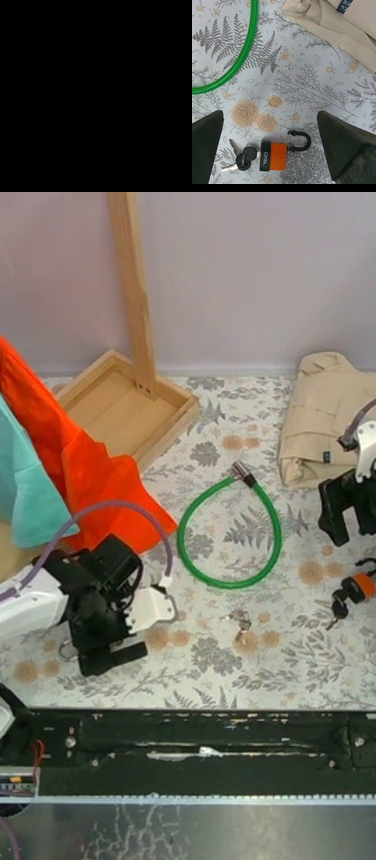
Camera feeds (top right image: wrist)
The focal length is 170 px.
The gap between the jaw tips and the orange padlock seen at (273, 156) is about 13.9 centimeters.
